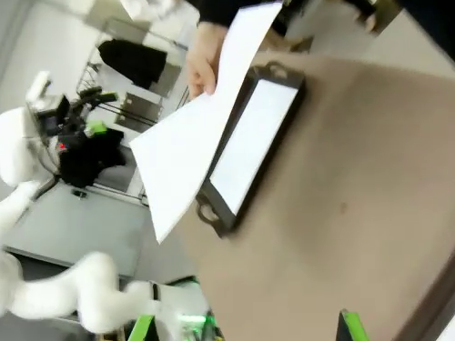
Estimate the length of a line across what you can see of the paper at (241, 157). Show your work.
Physical span ≈ 30.3 cm
Edges: (222, 197), (278, 84)
Span in pixels = √((278 − 222)² + (197 − 84)²) = 126 px
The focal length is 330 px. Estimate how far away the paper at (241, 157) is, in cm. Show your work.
Depth = focal length × physical span ÷ span in pixels = 330 × 30.3 ÷ 126 = 79.4 cm
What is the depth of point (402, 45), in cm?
151.5
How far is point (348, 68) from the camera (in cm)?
53.0
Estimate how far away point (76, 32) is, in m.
3.330
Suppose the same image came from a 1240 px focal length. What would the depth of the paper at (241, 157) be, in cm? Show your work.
Depth = focal length × physical span ÷ span in pixels = 1240 × 30.3 ÷ 126 = 298.2 cm
